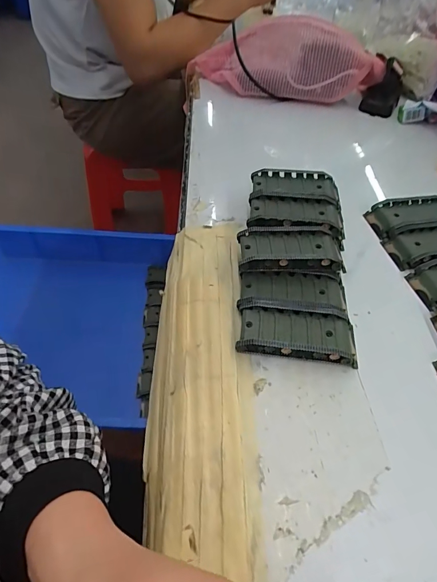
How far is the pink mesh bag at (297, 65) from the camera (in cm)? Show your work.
Edge pixels: (191, 60), (382, 78)
Actual size ≈ 30.9 cm
Size in the image = sqrt((382 - 191)^2 + (78 - 60)^2) = 192 px
Focal length ≈ 360 px
Distance = focal length * actual size / size in the image = 360 * 30.9 / 192 = 57.9 cm
